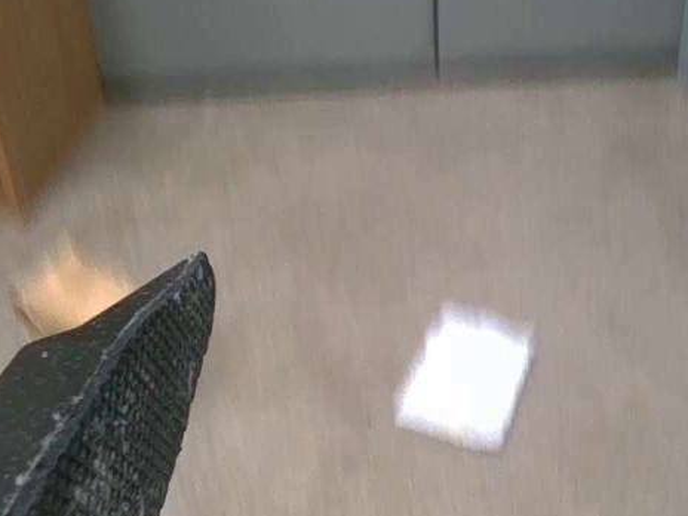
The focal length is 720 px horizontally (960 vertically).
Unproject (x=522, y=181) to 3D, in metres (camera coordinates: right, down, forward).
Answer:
(0.220, -0.070, 0.860)

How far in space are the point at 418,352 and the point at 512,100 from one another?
46.3cm

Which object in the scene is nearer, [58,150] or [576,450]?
[576,450]

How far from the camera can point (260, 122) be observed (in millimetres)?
1028

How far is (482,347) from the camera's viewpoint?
2.144 feet

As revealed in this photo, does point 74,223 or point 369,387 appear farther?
point 74,223

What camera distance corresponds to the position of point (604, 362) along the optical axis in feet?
2.03

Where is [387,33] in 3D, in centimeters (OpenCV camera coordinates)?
(6.9, -25.5, 108.8)

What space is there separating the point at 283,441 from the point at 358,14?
617 millimetres

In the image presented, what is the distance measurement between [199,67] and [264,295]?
482mm

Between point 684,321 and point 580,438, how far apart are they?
0.17 metres

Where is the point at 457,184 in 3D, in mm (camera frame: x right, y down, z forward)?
(140, -67, 868)

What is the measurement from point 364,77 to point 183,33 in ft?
0.89

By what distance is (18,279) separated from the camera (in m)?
0.82

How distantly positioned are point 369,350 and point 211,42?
58.0cm

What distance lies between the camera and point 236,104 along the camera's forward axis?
1.07 meters

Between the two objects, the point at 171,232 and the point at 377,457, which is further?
the point at 171,232

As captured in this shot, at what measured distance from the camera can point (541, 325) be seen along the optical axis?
0.67 metres

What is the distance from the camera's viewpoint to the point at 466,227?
79.6cm

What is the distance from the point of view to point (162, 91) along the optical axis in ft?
3.67

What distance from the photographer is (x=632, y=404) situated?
0.58 meters
